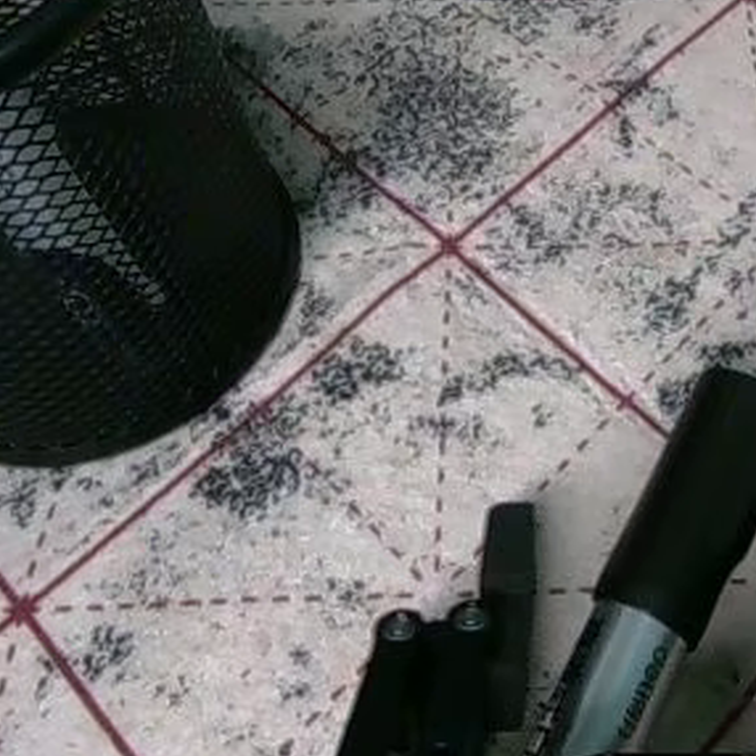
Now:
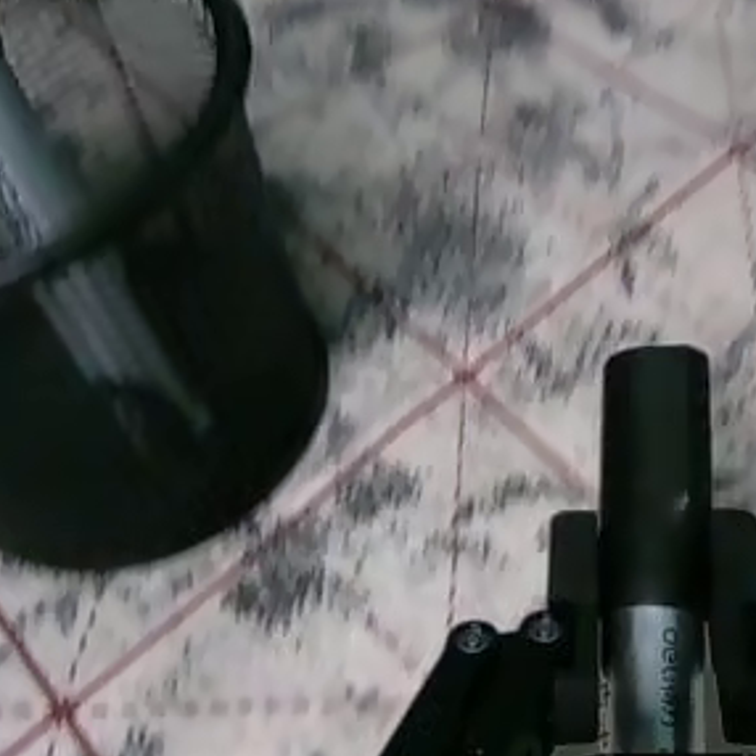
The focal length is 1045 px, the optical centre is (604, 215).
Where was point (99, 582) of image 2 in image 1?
[57, 474]
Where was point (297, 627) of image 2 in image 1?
[273, 516]
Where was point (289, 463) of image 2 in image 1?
[260, 345]
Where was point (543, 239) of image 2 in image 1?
[532, 95]
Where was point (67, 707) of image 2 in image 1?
[27, 604]
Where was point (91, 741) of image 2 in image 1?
[54, 639]
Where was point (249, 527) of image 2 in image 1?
[218, 413]
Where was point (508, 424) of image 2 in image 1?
[499, 295]
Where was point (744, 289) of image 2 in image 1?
[754, 145]
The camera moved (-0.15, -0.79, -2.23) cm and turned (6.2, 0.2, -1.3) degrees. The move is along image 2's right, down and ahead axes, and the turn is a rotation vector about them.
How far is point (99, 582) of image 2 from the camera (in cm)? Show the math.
In image 1: (57, 474)
Lens distortion: small
Without the rotation = (57, 474) rotated by (-6.2, -0.2, 1.3) degrees = (27, 585)
Disparity in x = 27 - 99 = -72 px
Pixels from centre = 27 - 604 = -577 px
Depth = (focal length * move right - pixels from centre * move ahead) / disparity = (1045 * (-0.15) - (-577) * (-2.23)) / (-72) = (-156.75 - 1286.71) / (-72) = -1443.46 / (-72) = 20.0 cm
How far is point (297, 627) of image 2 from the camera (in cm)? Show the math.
In image 1: (273, 516)
Lens distortion: small
Without the rotation = (273, 516) rotated by (-6.2, -0.2, 1.3) degrees = (248, 635)
Disparity in x = 248 - 297 = -49 px
Pixels from centre = 248 - 604 = -356 px
Depth = (focal length * move right - pixels from centre * move ahead) / disparity = (1045 * (-0.15) - (-356) * (-2.23)) / (-49) = (-156.75 - 793.88) / (-49) = -950.63 / (-49) = 19.4 cm
